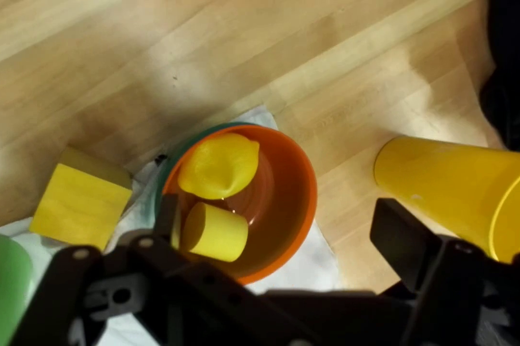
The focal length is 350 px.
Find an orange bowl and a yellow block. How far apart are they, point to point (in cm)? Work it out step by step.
Orange bowl: at (291, 206), depth ≈ 29.7 cm
Yellow block: at (82, 206), depth ≈ 23.5 cm
Gap in the image plane ≈ 15.3 cm
Depth gap = 29.7 - 23.5 = 6.2 cm
Straight-line distance = √(gap in the image plane² + depth gap²) = √(15.3² + 6.2²) = 16.5 cm
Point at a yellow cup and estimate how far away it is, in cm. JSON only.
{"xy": [440, 177], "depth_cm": 28.7}
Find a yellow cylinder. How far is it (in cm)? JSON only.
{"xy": [218, 232], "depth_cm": 26.0}
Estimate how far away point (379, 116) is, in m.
0.34
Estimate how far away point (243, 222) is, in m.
0.28
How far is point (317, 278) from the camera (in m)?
0.36
